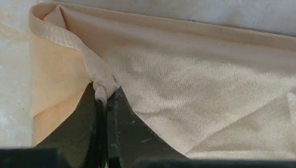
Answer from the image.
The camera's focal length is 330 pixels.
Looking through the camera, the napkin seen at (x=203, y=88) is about 7.4 inches away.
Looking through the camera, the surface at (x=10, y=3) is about 6.6 inches away.
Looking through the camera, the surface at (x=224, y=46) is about 7.0 inches away.
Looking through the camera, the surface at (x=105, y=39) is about 6.9 inches away.
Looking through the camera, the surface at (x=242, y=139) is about 8.3 inches away.
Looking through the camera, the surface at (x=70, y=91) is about 7.1 inches away.
